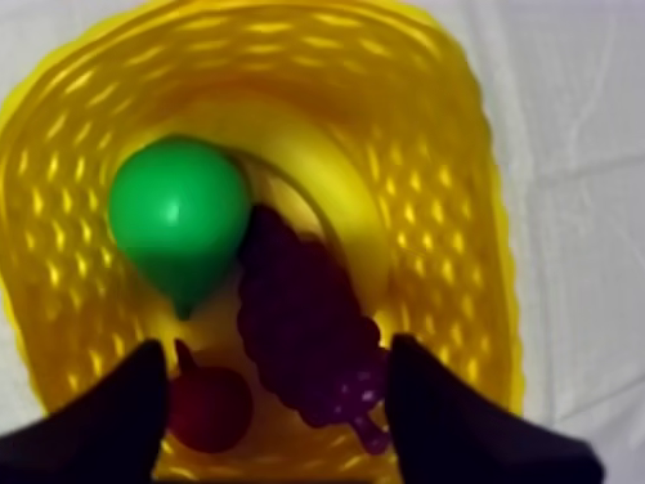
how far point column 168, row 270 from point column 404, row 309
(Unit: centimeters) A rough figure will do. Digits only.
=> 12
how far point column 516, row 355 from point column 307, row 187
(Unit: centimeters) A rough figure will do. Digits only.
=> 12
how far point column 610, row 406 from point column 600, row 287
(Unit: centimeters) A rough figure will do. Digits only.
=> 9
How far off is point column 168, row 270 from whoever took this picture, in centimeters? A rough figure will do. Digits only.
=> 21
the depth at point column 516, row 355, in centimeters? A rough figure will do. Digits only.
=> 18
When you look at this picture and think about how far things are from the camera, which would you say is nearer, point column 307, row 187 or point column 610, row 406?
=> point column 307, row 187
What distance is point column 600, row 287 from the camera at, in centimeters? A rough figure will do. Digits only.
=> 29
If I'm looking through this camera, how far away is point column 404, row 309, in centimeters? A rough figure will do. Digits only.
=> 26
